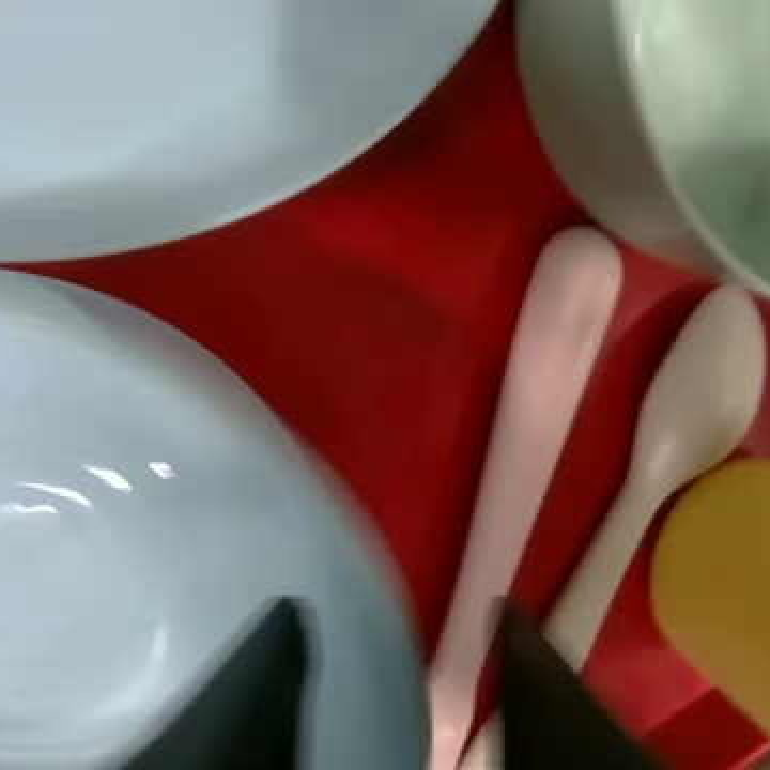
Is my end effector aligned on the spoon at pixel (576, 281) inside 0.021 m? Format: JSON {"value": false}
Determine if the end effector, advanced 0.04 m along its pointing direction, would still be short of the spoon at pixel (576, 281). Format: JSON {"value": true}
